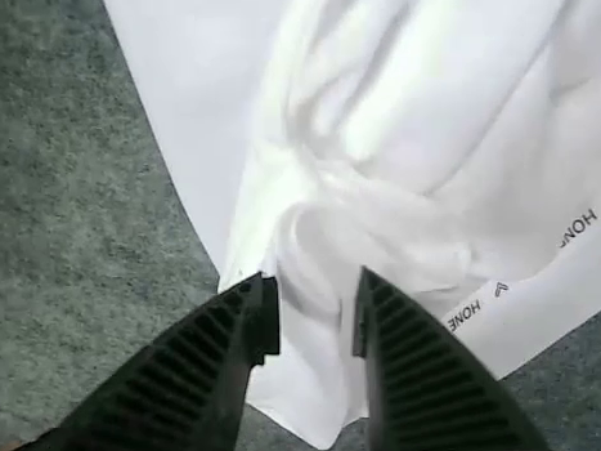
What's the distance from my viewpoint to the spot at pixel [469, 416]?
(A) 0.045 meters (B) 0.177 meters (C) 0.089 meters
(C)
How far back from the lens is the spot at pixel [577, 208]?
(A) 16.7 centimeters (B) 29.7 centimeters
(A)
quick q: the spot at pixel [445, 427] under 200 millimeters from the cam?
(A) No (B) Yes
(B)
